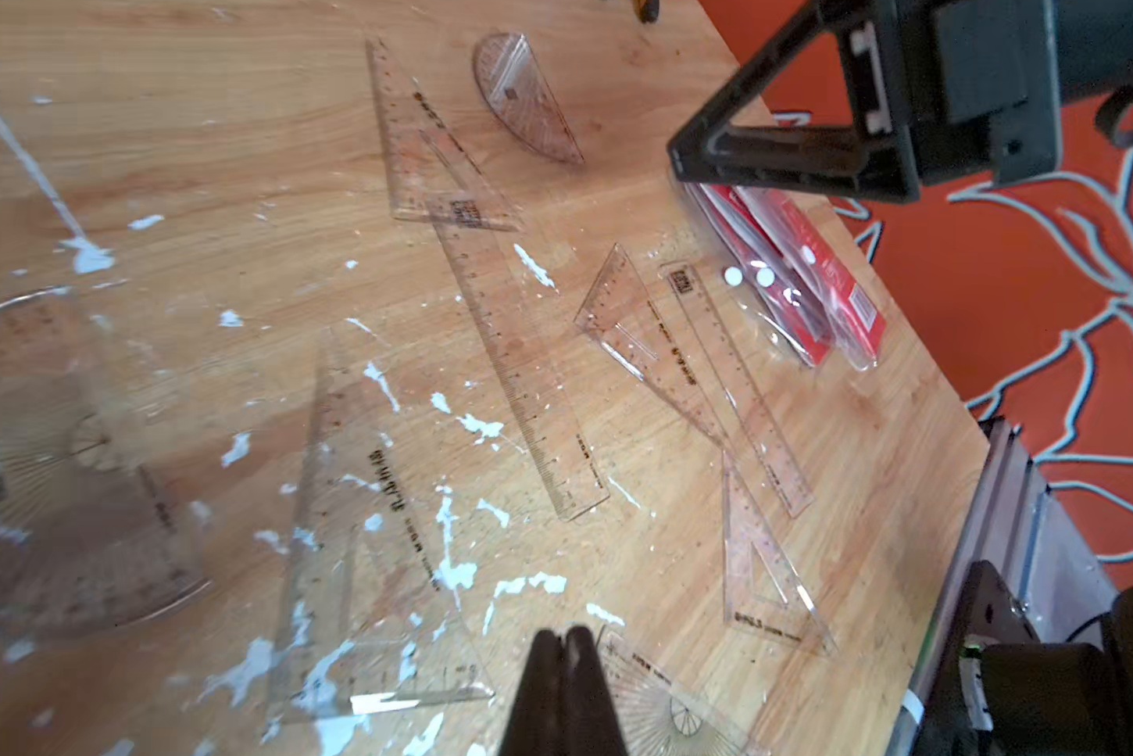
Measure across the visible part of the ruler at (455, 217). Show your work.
Real size ≈ 23.8 cm
Edge pixels: (369, 59), (608, 495)
Apparent size = sqrt((608 - 369)^2 + (495 - 59)^2) = 497 px
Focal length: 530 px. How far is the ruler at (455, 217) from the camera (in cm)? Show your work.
Distance = focal length * real size / apparent size = 530 * 23.8 / 497 = 25.4 cm
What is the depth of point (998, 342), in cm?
52.2
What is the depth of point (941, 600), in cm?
34.7
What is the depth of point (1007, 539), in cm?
42.6
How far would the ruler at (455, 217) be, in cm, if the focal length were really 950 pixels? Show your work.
Distance = focal length * real size / apparent size = 950 * 23.8 / 497 = 45.5 cm
